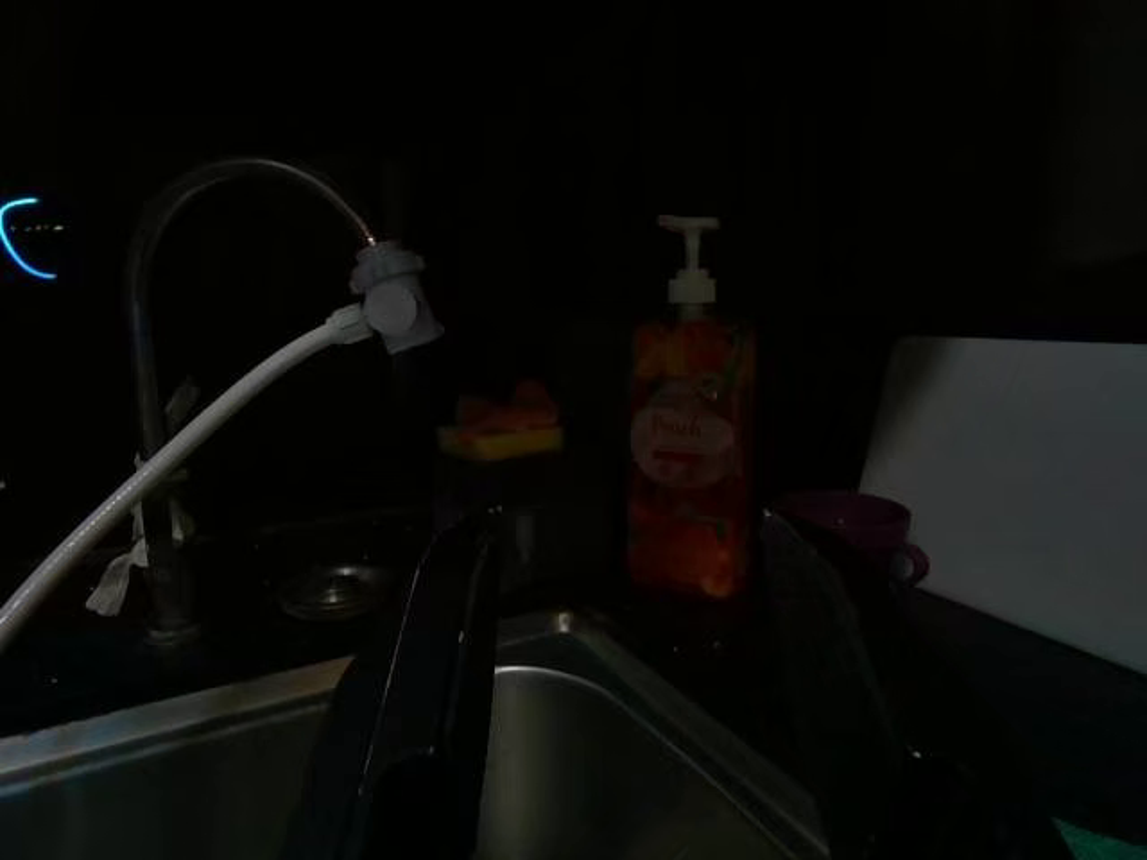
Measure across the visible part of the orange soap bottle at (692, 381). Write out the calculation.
True size ≈ 26.8 cm
Opposite edges: (687, 591), (696, 219)
Apparent size = √((696 − 687)² + (591 − 219)²) = 372 px
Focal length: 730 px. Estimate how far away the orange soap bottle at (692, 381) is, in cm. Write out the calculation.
Depth = focal length × true size ÷ apparent size = 730 × 26.8 ÷ 372 = 52.6 cm
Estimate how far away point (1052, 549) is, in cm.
48.8
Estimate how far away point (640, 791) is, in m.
0.424
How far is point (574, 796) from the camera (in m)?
0.459
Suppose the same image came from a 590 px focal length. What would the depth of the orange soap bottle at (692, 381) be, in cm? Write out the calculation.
Depth = focal length × true size ÷ apparent size = 590 × 26.8 ÷ 372 = 42.5 cm
